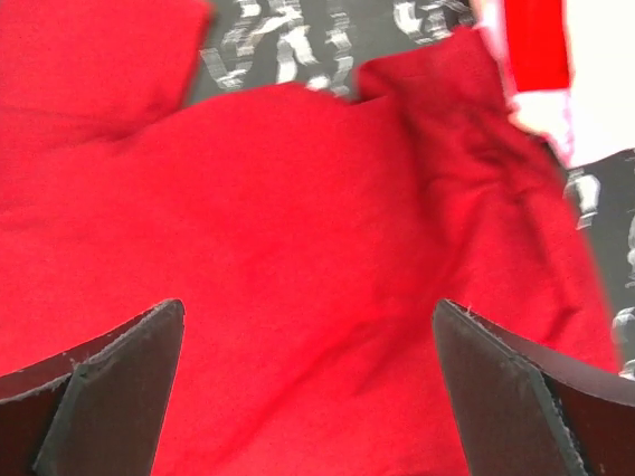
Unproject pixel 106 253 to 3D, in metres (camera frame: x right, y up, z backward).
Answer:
(-0.186, -0.013, -0.383)

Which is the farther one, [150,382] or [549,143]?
[549,143]

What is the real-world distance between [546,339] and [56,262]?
0.42 m

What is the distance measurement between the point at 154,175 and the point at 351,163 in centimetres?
16.9

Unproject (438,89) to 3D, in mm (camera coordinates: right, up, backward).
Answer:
(94, 115, -345)

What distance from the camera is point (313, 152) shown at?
1.184 ft

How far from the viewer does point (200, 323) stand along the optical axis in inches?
14.78

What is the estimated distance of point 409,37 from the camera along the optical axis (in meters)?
0.35

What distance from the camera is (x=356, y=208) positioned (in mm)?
358

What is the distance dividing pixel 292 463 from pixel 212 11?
1.272 ft

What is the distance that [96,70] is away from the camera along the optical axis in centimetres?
37.9

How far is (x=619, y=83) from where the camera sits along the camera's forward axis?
0.26m

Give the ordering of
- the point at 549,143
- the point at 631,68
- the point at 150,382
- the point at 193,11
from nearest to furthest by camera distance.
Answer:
1. the point at 150,382
2. the point at 631,68
3. the point at 549,143
4. the point at 193,11

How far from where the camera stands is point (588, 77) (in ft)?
0.87

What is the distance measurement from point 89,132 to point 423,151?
0.29m

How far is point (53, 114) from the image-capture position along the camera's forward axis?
1.263 ft

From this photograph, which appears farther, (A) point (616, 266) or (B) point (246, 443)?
(B) point (246, 443)

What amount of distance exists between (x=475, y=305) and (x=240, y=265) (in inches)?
7.65

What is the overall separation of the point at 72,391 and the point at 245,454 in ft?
1.10

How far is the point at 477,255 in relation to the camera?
346 millimetres

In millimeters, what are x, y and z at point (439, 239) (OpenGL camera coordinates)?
(97, -2, -350)

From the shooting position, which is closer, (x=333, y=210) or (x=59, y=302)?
(x=333, y=210)

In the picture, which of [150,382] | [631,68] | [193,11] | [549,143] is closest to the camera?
[150,382]
